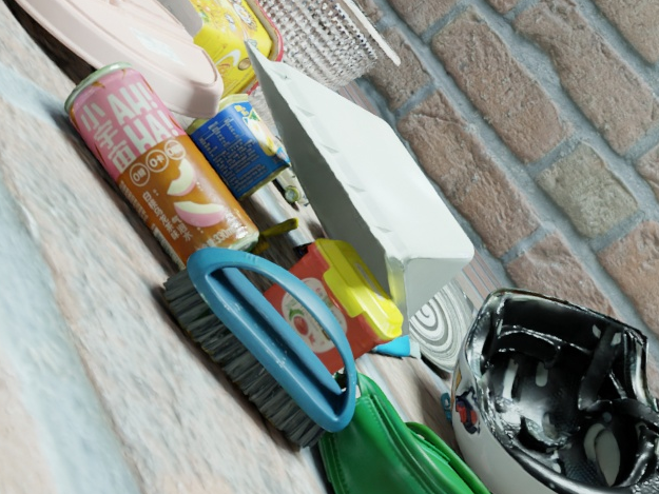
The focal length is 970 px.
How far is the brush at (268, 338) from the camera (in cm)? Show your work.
Opposite edges: (193, 252), (350, 420)
Physical size across the line of sight ≈ 14.0 cm
Size in the image = √((350 − 193)² + (420 − 252)²) = 230 px
Depth = focal length × physical size / size in the image = 970 × 14.0 / 230 = 59.0 cm
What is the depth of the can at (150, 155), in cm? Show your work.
Opposite edges: (102, 67), (239, 250)
Physical size across the line of sight ≈ 15.1 cm
Size in the image = √((239 − 102)² + (250 − 67)²) = 229 px
Depth = focal length × physical size / size in the image = 970 × 15.1 / 229 = 64.0 cm
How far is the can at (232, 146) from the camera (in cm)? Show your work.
Opposite edges: (221, 101), (277, 178)
Physical size across the line of sight ≈ 9.0 cm
Size in the image = √((277 − 221)² + (178 − 101)²) = 95 px
Depth = focal length × physical size / size in the image = 970 × 9.0 / 95 = 91.9 cm
